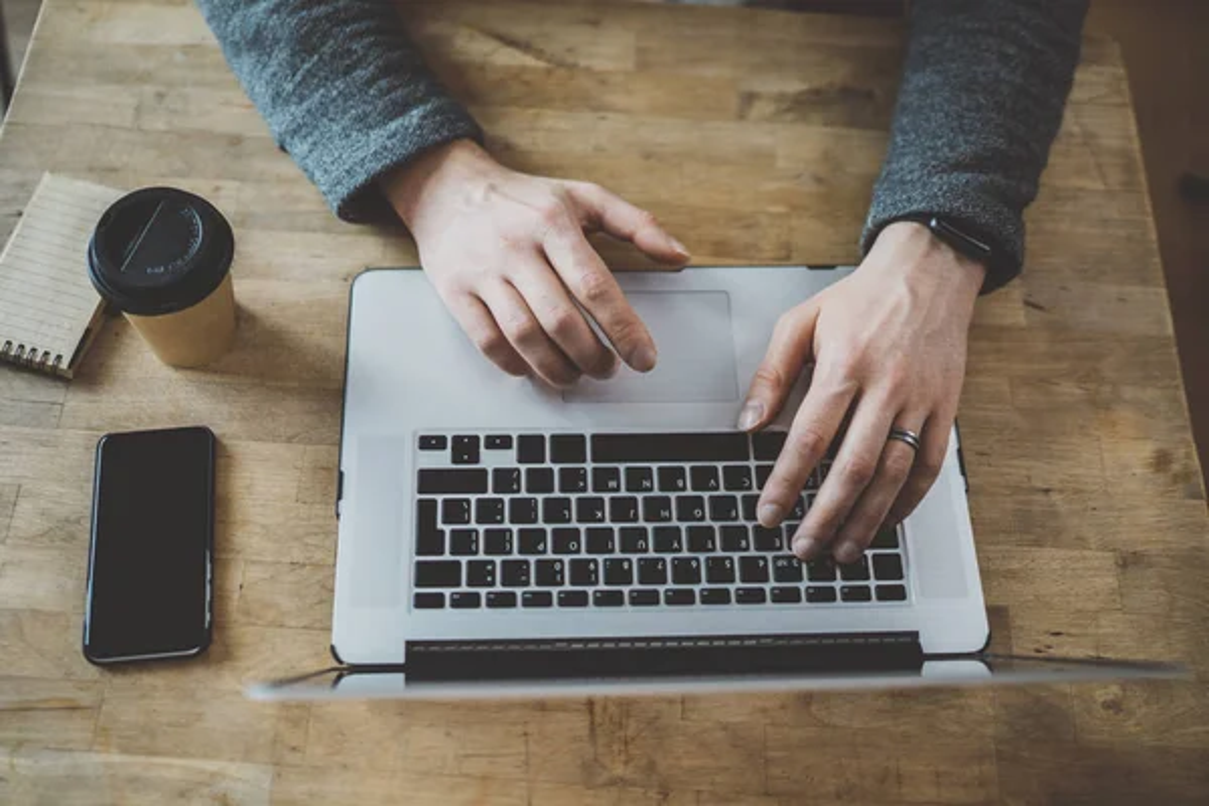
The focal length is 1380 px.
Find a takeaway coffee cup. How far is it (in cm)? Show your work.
Position in the image: (168, 273)
Opposite edges: (131, 194), (210, 361)
Apparent size = √((210 - 131)² + (361 - 194)²) = 185 px
Real size ≈ 9.7 cm
Depth = focal length × real size / apparent size = 1380 × 9.7 / 185 = 72.4 cm
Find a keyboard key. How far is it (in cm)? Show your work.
Position in the image: (667, 448)
Opposite edges: (593, 448), (746, 446)
Apparent size = √((746 - 593)² + (448 - 446)²) = 153 px
Real size ≈ 8.7 cm
Depth = focal length × real size / apparent size = 1380 × 8.7 / 153 = 78.5 cm
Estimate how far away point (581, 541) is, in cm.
75.9
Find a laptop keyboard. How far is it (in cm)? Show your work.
Position in the image: (619, 524)
Opposite edges: (418, 508), (901, 549)
Apparent size = √((901 - 418)² + (549 - 508)²) = 485 px
Real size ≈ 26.9 cm
Depth = focal length × real size / apparent size = 1380 × 26.9 / 485 = 76.5 cm
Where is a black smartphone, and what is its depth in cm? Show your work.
Position in the image: (152, 547)
Opposite edges: (142, 659), (162, 432)
Apparent size = √((162 - 142)² + (659 - 432)²) = 228 px
Real size ≈ 12.6 cm
Depth = focal length × real size / apparent size = 1380 × 12.6 / 228 = 76.3 cm
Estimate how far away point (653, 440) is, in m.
0.786
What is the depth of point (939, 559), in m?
0.772
